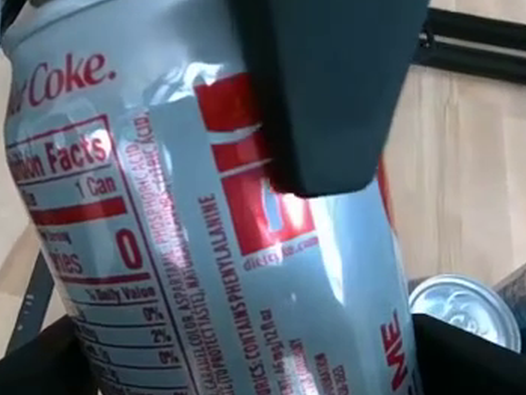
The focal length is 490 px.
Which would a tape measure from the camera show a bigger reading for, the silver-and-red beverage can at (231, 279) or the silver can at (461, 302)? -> the silver can
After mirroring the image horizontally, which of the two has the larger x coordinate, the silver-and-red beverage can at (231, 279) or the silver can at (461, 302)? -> the silver-and-red beverage can
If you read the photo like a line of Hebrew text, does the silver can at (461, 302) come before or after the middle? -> before
